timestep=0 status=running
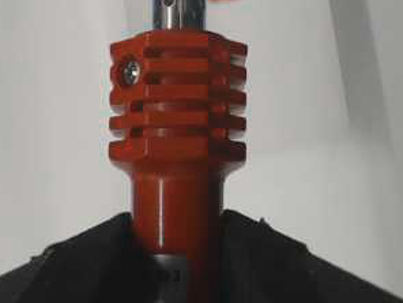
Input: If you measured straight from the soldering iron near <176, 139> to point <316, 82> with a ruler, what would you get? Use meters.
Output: 0.098
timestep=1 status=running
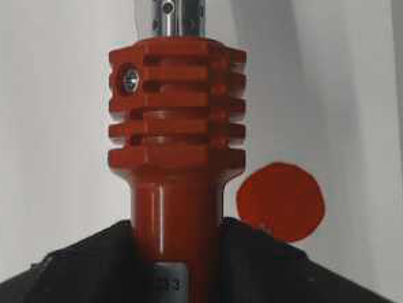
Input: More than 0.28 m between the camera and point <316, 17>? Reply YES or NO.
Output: NO
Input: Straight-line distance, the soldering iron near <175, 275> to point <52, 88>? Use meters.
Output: 0.077
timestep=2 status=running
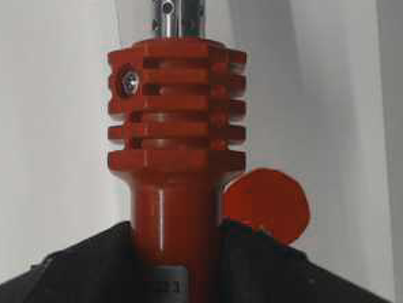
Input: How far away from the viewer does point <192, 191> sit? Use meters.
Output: 0.149
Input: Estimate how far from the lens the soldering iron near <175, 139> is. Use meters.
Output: 0.147
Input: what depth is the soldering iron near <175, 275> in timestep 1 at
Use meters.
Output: 0.147
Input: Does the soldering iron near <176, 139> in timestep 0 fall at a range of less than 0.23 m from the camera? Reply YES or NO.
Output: YES
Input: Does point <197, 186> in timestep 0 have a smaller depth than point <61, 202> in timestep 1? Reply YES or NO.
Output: YES
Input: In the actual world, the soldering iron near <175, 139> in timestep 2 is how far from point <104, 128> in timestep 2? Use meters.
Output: 0.063
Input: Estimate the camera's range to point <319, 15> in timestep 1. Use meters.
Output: 0.188
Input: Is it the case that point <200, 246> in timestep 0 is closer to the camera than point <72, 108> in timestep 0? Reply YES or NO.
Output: YES
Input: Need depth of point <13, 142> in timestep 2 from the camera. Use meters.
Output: 0.207
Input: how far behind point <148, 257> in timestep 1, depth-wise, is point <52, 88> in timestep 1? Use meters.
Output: 0.060
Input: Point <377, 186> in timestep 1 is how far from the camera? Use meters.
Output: 0.194
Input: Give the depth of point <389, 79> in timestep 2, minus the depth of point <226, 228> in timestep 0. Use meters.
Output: 0.058
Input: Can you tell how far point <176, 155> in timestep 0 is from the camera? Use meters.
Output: 0.146
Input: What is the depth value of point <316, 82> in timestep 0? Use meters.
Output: 0.236
